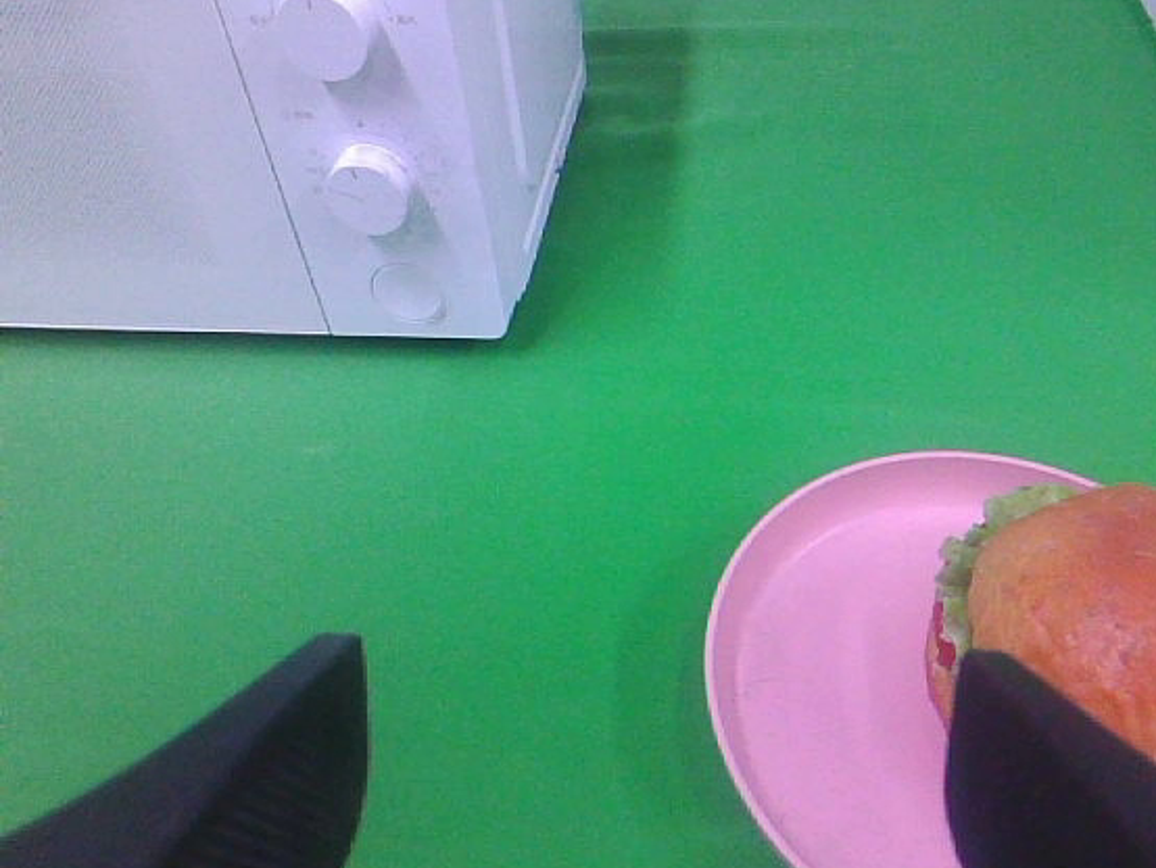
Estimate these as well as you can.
**Suppose a depth sensor read the round button located at (405, 288) as exactly as far away as the burger, and the reading for the burger was accurate. Was the reading for the round button located at (405, 288) too high or too low?**
Too low

**For someone opposite the camera, to bring the burger closer to the round button located at (405, 288), should I say move it to your left or right?**
Right

**Sweeping your gaze from the left side of the picture, which of the burger or the round button located at (405, 288) would you notice later?**
The burger

